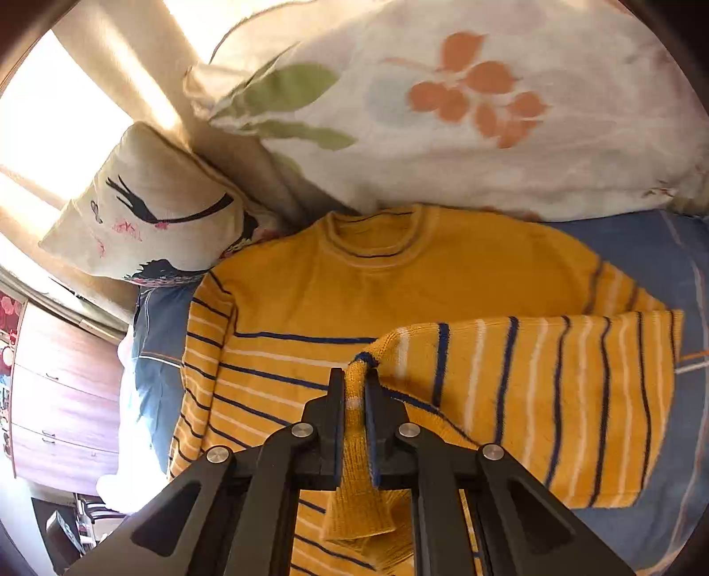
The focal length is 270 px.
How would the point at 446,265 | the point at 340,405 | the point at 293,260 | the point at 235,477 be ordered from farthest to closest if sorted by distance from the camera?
the point at 293,260, the point at 446,265, the point at 340,405, the point at 235,477

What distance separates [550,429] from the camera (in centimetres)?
13.4

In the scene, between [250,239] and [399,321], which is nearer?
[399,321]

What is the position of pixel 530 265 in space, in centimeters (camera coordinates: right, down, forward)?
(14.8, -3.1, 18.7)

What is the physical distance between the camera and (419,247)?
0.236 m

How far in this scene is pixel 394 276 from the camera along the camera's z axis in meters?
0.241

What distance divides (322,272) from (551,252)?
223 millimetres

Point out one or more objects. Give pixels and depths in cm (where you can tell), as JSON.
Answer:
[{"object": "sweater", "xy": [399, 284], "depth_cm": 23.8}, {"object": "sleeve", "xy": [554, 399]}]

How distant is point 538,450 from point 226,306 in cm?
36.0

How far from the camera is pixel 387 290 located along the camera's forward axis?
0.241 meters

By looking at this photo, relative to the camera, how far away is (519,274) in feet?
0.624

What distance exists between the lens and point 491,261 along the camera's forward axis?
8.03 inches

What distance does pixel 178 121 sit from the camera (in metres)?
0.223

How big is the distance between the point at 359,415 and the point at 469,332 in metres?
0.090

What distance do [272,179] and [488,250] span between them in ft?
0.801

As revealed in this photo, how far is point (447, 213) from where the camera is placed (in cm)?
22.9

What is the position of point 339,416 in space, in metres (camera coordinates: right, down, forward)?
(-0.003, 0.036, 0.083)

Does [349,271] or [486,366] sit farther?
[349,271]
